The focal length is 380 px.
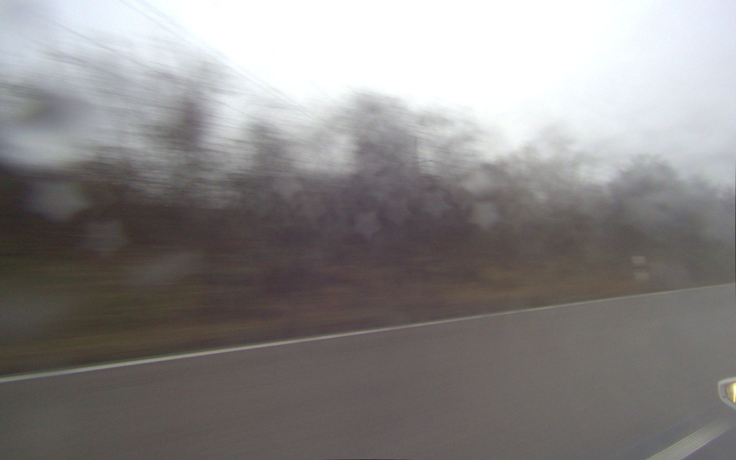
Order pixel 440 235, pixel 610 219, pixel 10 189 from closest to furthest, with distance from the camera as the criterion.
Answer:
pixel 10 189 < pixel 440 235 < pixel 610 219

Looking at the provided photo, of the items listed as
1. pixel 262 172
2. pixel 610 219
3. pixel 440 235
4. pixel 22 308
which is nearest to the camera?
pixel 22 308

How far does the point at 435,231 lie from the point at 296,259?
16.1ft

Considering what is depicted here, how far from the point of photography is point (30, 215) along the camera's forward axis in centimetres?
787

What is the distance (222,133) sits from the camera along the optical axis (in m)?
9.95

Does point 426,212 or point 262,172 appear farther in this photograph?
point 426,212

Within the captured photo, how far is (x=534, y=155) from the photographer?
57.9 feet

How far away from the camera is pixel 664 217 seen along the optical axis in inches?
847

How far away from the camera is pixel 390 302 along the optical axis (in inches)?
351

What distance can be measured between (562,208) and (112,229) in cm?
1698

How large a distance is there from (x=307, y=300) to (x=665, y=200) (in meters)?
22.5

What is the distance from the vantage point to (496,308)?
7628 millimetres

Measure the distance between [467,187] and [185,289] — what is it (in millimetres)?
10008

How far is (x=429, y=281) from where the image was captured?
10.5 meters

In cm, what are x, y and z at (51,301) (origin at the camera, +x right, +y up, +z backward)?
(-555, -115, -656)

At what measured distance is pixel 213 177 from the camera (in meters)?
9.33

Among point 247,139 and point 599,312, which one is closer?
point 599,312

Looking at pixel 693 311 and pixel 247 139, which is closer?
pixel 693 311

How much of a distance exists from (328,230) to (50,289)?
6195mm

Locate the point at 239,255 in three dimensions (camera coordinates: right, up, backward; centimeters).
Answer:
(-313, -52, -902)

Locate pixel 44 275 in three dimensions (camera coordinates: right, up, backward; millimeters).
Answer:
(-6005, -762, -6938)

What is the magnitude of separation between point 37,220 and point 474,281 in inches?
417

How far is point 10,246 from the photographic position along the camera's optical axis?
23.1 ft
